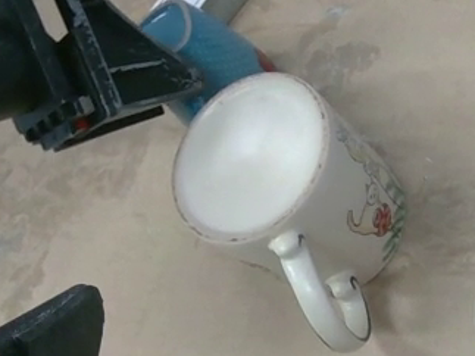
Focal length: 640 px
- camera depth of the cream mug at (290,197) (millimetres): 319
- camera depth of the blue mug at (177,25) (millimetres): 417
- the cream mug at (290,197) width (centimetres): 9
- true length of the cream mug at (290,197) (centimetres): 14
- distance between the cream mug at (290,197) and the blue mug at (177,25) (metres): 0.17
